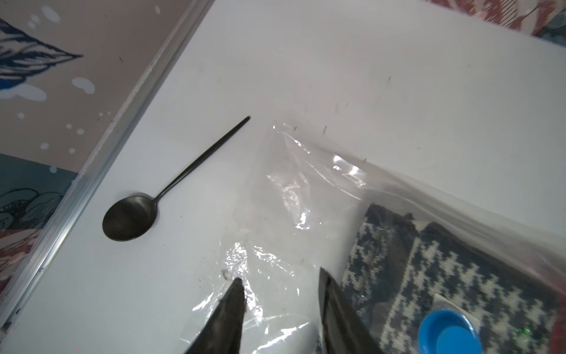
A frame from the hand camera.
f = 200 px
Side offset from my fingertips to the scarf at (444, 275)?
0.152 m right.
fingers to the black spoon at (131, 217) how far
0.225 m.
Forward distance along the tool axis, fingertips to the scarf at (444, 275)?
0.062 m.
